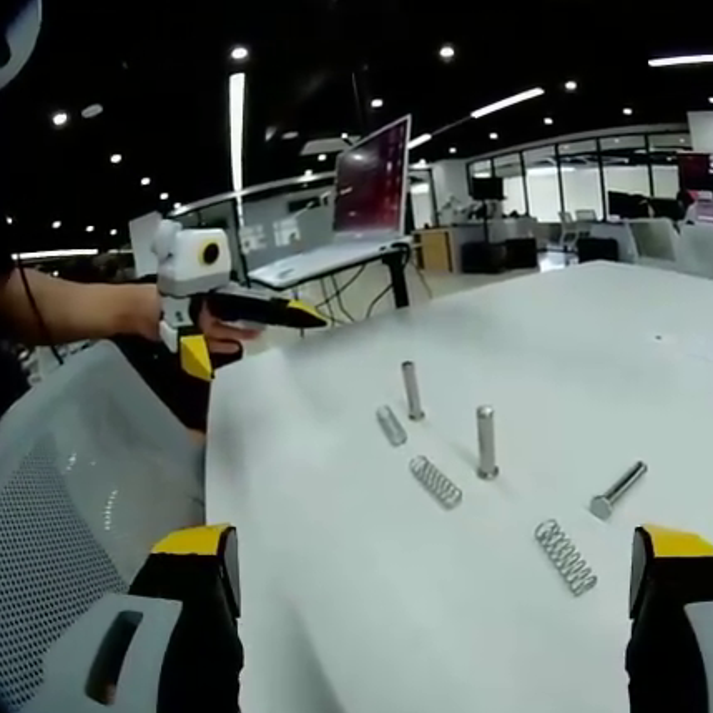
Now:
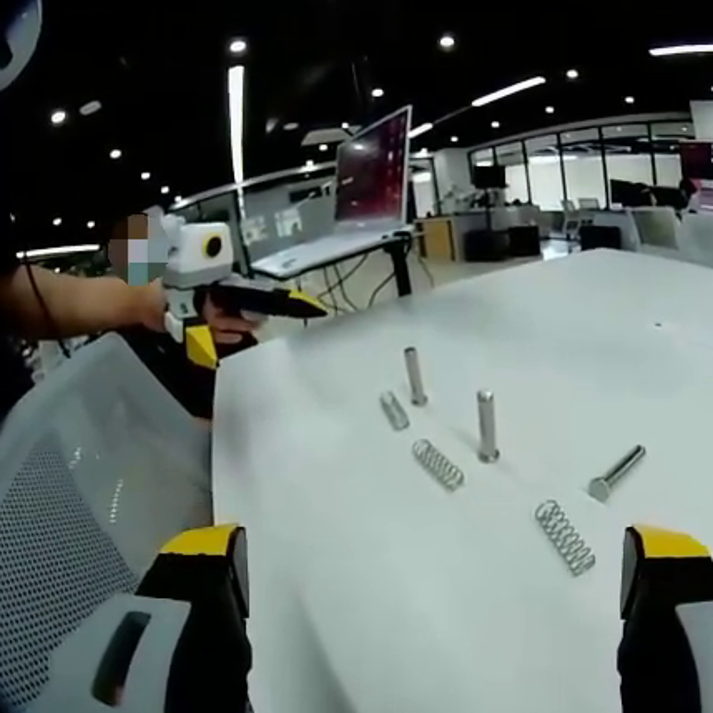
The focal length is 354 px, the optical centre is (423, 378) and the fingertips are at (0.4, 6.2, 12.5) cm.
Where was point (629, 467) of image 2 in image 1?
[631, 484]
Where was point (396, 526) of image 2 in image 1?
[392, 544]
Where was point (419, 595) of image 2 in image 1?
[416, 615]
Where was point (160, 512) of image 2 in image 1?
[154, 523]
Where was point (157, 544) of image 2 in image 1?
[148, 545]
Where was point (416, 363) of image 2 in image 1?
[413, 377]
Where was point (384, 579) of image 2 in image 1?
[380, 596]
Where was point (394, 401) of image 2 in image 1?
[391, 416]
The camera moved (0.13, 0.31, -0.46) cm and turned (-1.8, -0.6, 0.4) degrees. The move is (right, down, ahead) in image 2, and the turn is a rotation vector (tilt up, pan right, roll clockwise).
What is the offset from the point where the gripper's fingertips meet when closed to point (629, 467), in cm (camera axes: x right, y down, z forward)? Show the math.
Match in image 1: (631, 484)
Lens distortion: too large to triangulate
Estimated depth ≈ 22.3 cm
Right of the camera ≈ 15.2 cm
Down from the camera ≈ 6.6 cm
From the fingertips = (right, down, depth) − fingertips = (15.2, 6.6, 22.3) − (0.4, 6.2, 12.5) = (14.8, 0.4, 9.8) cm
Between the fingers? no
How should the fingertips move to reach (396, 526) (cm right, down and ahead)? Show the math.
Match in image 1: (392, 544)
Lens distortion: small
With the camera's turn undone = (392, 544) rotated by (1.8, 0.6, -0.4) degrees = (397, 531)
Disparity in y = 531 − 526 = 5 px, too small to triangulate
Estimated depth ≈ 22.3 cm
Right of the camera ≈ -1.8 cm
Down from the camera ≈ 10.0 cm
From the fingertips = (right, down, depth) − fingertips = (-1.8, 10.0, 22.3) − (0.4, 6.2, 12.5) = (-2.2, 3.8, 9.8) cm
Between the fingers? no
